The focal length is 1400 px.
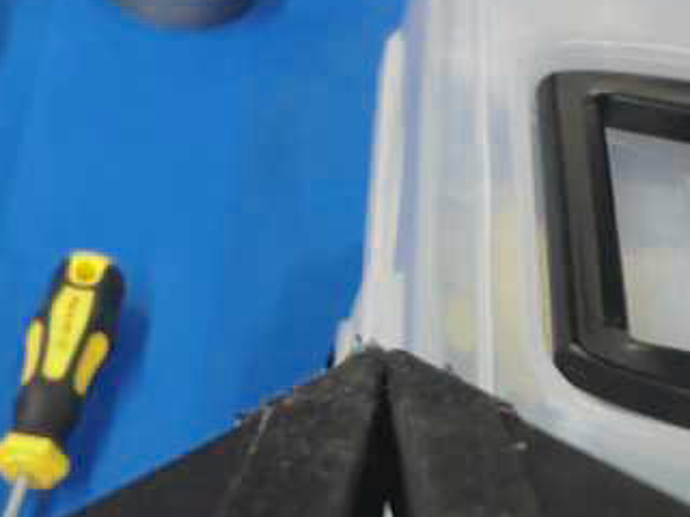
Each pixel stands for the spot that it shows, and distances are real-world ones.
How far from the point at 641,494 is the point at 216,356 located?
1.139 feet

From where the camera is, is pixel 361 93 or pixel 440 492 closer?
pixel 440 492

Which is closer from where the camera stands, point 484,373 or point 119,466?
point 484,373

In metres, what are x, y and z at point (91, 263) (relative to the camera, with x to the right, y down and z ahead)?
(-0.079, 0.002, 0.441)

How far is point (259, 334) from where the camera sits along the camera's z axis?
460 millimetres

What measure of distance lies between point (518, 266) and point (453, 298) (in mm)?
38

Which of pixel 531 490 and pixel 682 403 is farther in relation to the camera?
pixel 682 403

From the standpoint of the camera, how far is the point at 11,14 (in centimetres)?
57.2

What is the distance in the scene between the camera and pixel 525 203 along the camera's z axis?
1.179ft

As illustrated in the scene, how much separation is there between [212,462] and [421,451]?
0.019m

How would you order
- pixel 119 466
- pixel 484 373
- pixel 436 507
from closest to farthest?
1. pixel 436 507
2. pixel 484 373
3. pixel 119 466

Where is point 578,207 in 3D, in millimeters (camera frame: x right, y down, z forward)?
(60, -13, 360)

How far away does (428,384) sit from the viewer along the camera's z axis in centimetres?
14.5

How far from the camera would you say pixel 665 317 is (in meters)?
0.361

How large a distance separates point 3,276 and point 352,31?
20.9cm

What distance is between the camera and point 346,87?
0.574 metres

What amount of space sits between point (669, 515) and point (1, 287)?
378 mm

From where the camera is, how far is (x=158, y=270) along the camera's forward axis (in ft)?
1.566

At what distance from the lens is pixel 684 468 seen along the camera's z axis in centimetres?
29.7

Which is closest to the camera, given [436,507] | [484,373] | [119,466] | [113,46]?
[436,507]

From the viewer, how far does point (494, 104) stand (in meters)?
0.383

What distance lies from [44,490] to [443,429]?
28.9cm

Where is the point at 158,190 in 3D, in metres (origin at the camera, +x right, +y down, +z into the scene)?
(-0.067, -0.024, 0.507)
